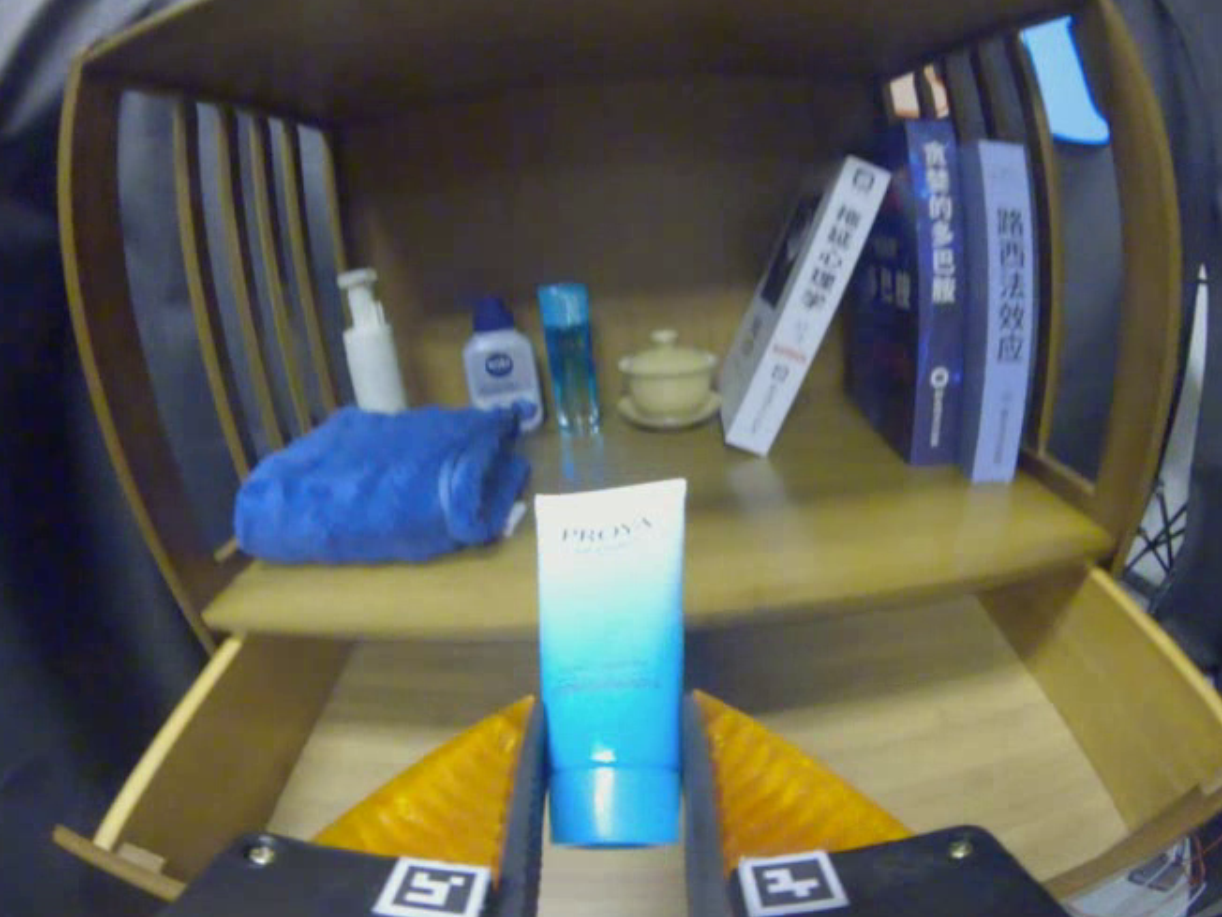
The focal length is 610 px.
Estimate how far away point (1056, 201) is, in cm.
27.2
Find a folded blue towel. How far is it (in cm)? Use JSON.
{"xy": [379, 486], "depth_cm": 32.2}
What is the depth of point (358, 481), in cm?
32.5
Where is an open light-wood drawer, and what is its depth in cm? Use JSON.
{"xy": [904, 711], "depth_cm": 32.0}
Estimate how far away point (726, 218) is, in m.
0.519
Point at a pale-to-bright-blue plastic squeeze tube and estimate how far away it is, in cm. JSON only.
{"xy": [611, 646], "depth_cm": 14.3}
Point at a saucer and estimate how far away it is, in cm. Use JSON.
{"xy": [670, 419], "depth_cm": 49.7}
